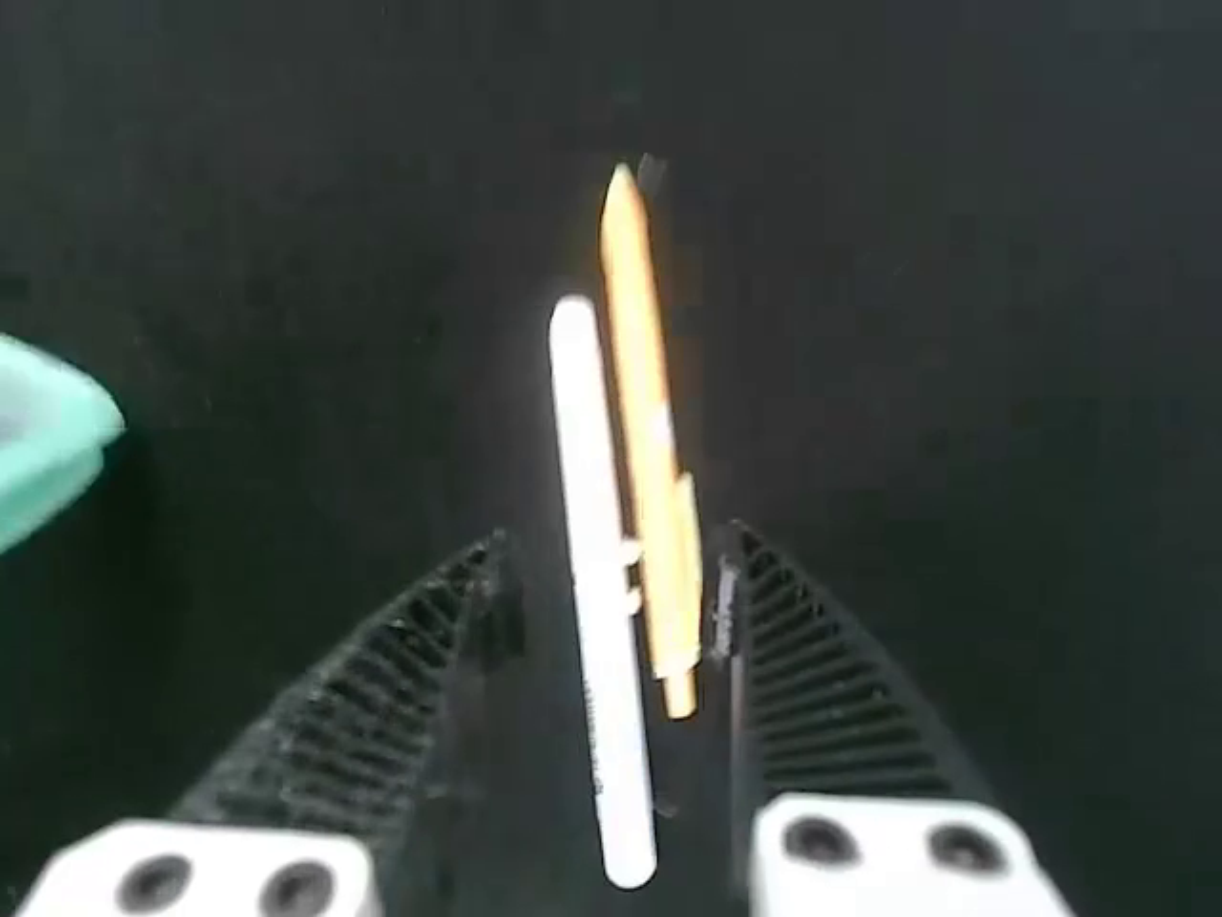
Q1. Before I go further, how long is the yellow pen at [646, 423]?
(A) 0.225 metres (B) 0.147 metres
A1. (B)

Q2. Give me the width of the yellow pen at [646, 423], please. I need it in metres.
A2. 0.013 metres

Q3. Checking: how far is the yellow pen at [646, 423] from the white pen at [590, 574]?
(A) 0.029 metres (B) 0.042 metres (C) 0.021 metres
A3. (B)

